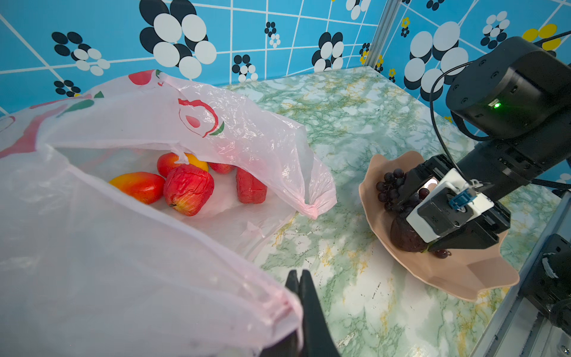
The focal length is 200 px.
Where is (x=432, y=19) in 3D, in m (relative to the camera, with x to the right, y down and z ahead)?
(0.452, -0.459, 0.673)

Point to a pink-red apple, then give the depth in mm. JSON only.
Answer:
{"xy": [188, 188], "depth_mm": 291}

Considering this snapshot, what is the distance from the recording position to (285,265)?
30.1cm

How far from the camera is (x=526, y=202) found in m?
0.474

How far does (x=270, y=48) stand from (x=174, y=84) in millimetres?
452

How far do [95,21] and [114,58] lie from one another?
2.60 inches

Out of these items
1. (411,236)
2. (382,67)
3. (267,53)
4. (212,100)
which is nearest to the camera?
(212,100)

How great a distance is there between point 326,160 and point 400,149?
0.216 meters

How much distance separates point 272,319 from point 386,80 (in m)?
0.876

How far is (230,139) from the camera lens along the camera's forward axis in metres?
0.274

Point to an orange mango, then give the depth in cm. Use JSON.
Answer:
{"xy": [139, 185], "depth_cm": 28.0}

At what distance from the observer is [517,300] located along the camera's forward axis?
32.6cm

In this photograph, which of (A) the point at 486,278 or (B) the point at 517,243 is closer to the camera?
(A) the point at 486,278

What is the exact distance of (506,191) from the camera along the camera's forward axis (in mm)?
219

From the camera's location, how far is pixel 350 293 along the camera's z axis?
292 mm

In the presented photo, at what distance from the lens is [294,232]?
336 mm

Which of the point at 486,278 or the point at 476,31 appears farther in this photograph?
the point at 476,31

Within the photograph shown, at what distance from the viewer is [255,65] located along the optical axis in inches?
25.03

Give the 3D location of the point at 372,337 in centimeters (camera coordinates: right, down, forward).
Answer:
(9.8, 21.2, 26.4)
